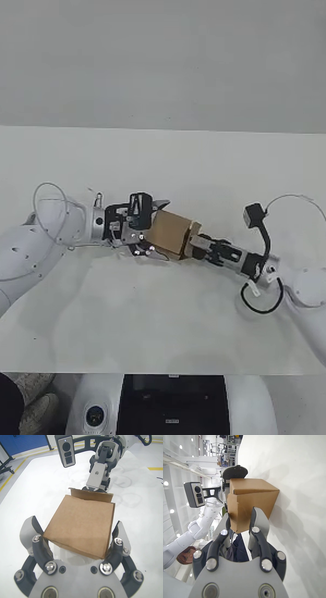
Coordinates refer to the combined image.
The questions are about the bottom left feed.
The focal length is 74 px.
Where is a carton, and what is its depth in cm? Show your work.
Pixel: (80, 524)
Endpoints: (50, 521), (110, 532)
Size in the image = √((110 − 50)² + (532 − 521)²) = 61 px
Actual size ≈ 8.5 cm
Depth = focal length × actual size ÷ size in the image = 74 × 8.5 ÷ 61 = 10.3 cm
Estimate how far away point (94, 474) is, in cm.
11.6
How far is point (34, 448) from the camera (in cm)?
227.5
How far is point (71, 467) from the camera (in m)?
0.34
